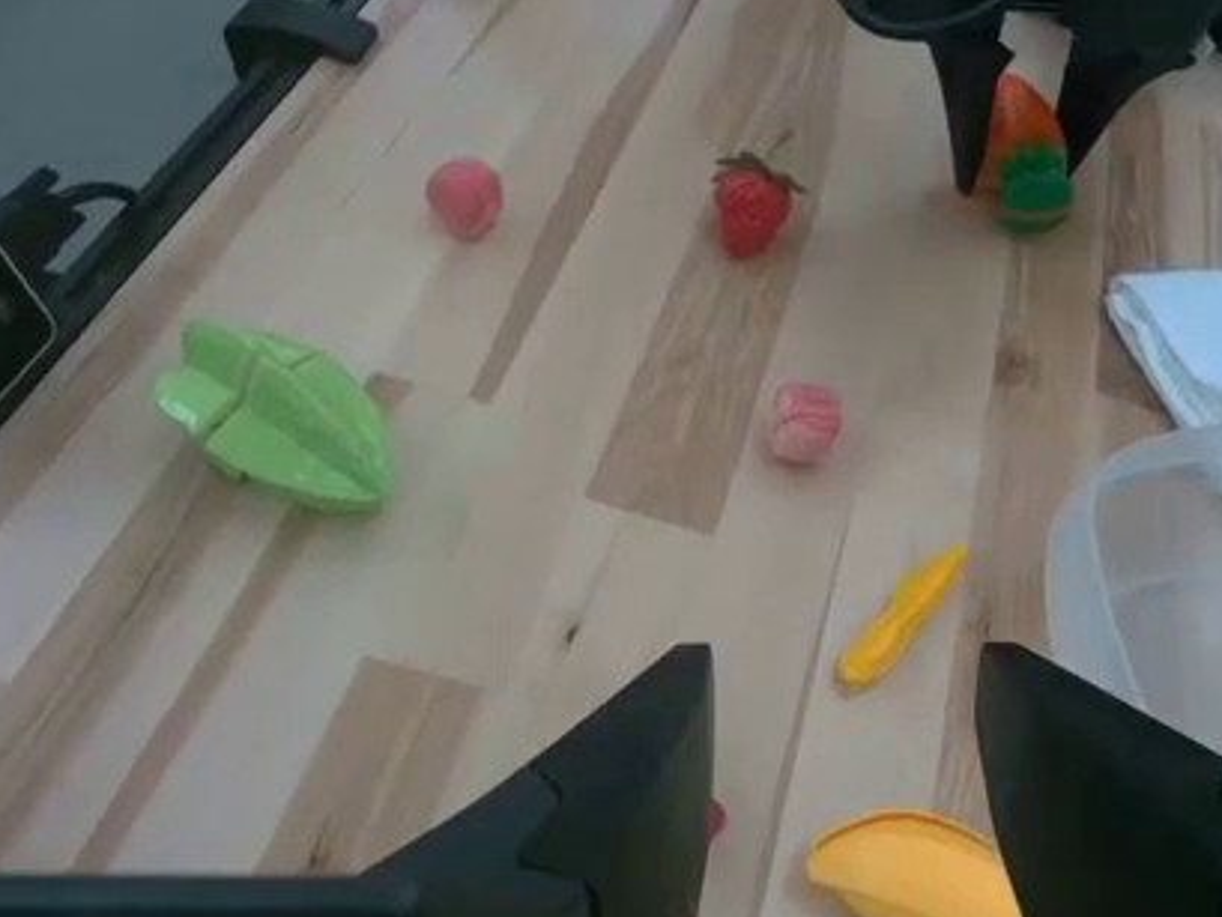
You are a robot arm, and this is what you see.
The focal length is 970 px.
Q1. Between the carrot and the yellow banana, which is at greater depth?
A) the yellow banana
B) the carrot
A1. B

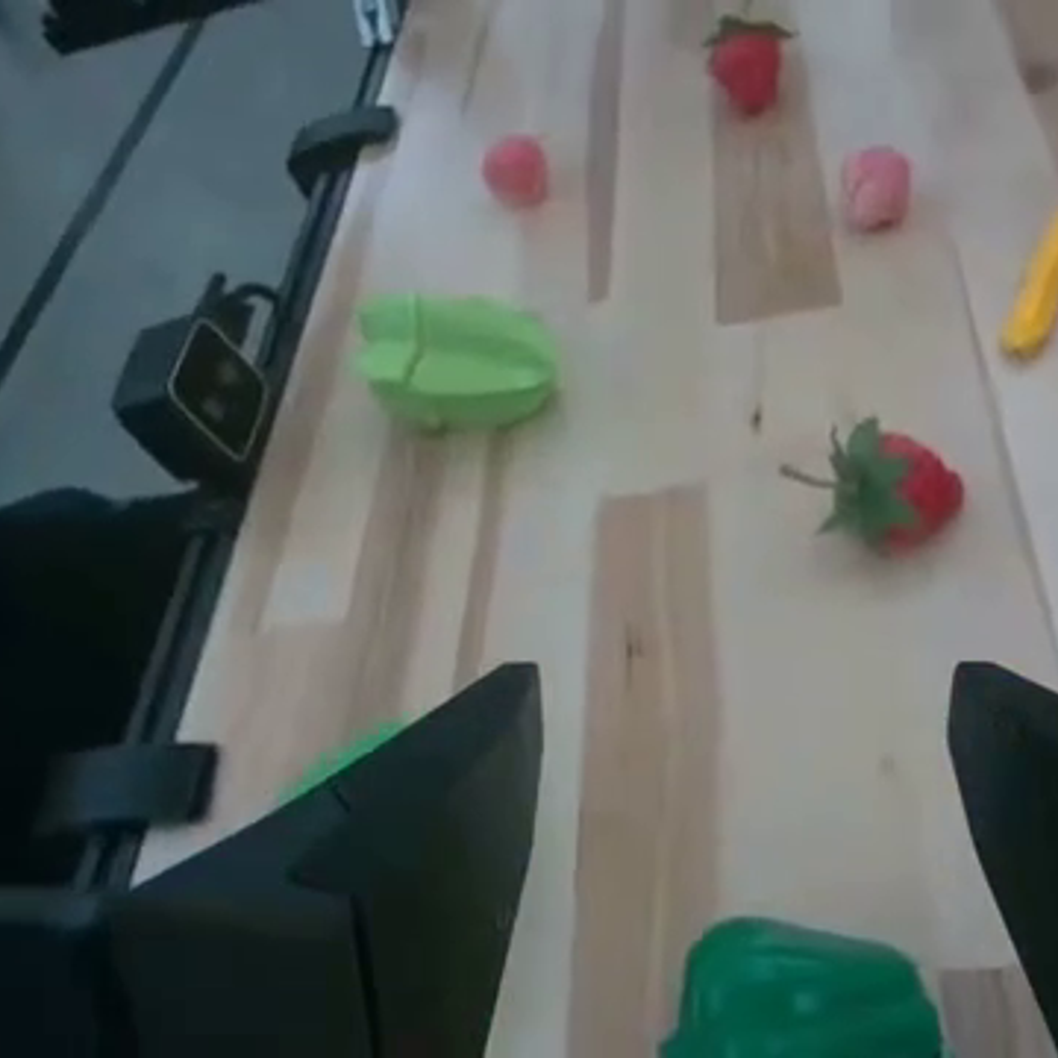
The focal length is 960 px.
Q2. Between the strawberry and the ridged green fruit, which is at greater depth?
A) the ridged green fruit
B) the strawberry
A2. A

